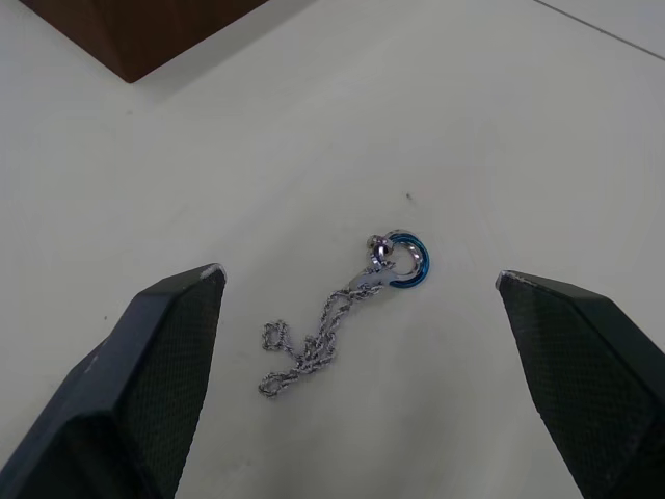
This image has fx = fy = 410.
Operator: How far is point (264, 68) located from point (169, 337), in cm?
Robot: Around 17.7 cm.
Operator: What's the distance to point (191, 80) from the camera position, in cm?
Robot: Close to 20.0 cm.
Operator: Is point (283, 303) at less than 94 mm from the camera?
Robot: No
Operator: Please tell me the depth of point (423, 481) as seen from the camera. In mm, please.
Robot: Roughly 114 mm from the viewpoint.
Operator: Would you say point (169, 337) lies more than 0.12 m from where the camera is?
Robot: No
